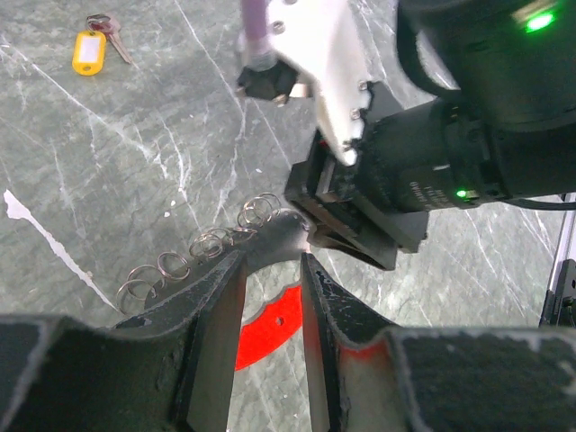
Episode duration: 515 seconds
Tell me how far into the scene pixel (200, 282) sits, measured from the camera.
Around 10.5 cm.
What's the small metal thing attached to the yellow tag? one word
key
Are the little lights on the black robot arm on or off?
on, glowing green
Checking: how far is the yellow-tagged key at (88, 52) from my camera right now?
Around 27.9 cm.
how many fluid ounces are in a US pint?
A US pint is 16 US fluid ounces.
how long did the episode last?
515 seconds
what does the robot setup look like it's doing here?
handling items on a tabletop
